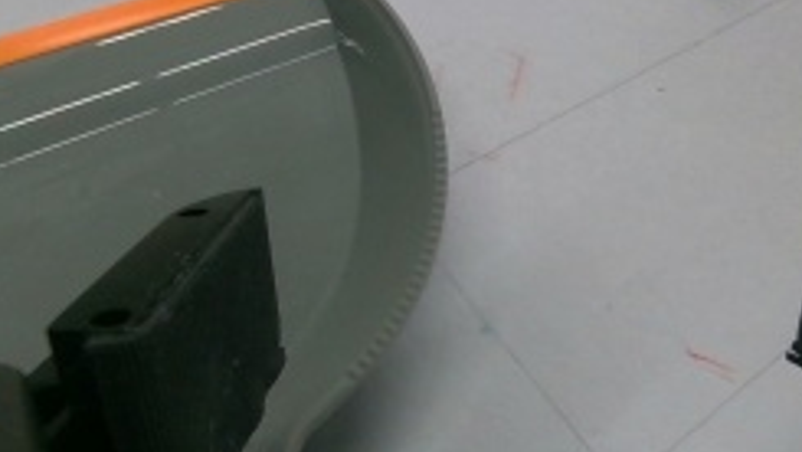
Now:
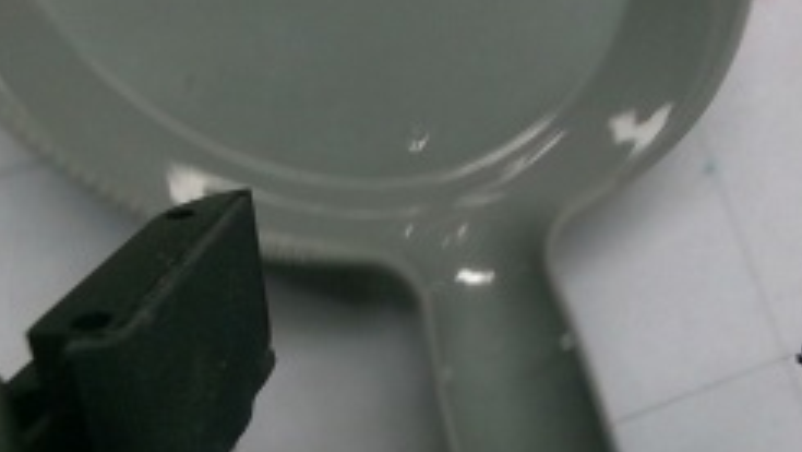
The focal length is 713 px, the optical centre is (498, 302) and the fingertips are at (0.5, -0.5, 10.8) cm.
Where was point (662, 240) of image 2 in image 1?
[457, 413]
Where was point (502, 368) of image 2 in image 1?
out of view
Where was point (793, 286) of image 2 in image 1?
[606, 417]
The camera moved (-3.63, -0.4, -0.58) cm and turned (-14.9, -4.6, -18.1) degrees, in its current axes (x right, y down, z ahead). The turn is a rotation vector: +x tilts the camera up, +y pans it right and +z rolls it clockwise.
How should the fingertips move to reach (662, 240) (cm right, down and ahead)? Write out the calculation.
In image 1: (457, 413)
Lens distortion: small
Without the rotation = (457, 413) rotated by (14.9, 4.6, 18.1) degrees = (511, 220)
Shift in x = 511 - 662 = -151 px
Pixels from centre = 511 - 498 = 13 px
Depth = (focal length · move right - pixels from centre · move ahead) / shift = (713 · (-3.63) - 13 · (-0.58)) / (-151) = (-2588.19 - (-7.54)) / (-151) = -2580.65 / (-151) = 17.1 cm
Right of the camera = (x - centre x) · depth / focal length = (662 - 498) · 17.1 / 713 = 3.9 cm
Down from the camera = (y - centre y) · depth / focal length = (240 - 302) · 17.1 / 713 = -1.5 cm
From the fingertips = (right, down, depth) - fingertips = (3.9, -1.5, 17.1) - (0.5, -0.5, 10.8) = (3.4, -1.0, 6.3) cm
Would closing now pinch that exact spot? no
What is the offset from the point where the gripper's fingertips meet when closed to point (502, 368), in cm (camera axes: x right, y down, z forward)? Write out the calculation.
In image 1: out of view, so can't triangulate
Estimated depth ≈ 14.8 cm
Right of the camera = (x - centre x) · depth / focal length = (502 - 498) · 14.8 / 713 = 0.1 cm
Down from the camera = (y - centre y) · depth / focal length = (368 - 302) · 14.8 / 713 = 1.4 cm
From the fingertips = (right, down, depth) - fingertips = (0.1, 1.4, 14.8) - (0.5, -0.5, 10.8) = (-0.4, 1.9, 4.0) cm
Would closing now pinch that exact spot? no
